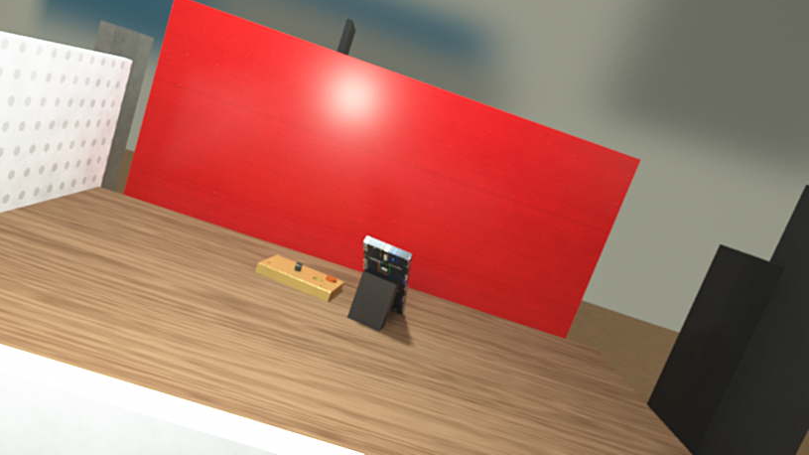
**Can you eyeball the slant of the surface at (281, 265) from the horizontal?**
roughly 1°

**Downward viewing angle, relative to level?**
roughly 10°

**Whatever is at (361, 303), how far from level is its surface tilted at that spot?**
roughly 90°

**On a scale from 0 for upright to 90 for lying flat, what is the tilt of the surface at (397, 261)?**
roughly 46°

